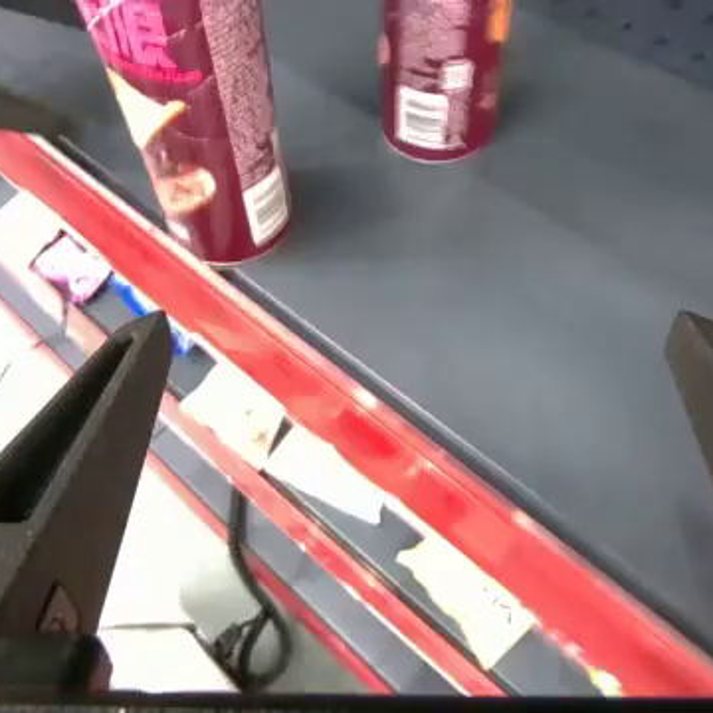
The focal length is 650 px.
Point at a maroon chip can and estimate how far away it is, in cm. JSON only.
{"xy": [444, 36], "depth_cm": 29.1}
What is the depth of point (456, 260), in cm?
32.8
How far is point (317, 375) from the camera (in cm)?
30.1
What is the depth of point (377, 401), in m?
0.287
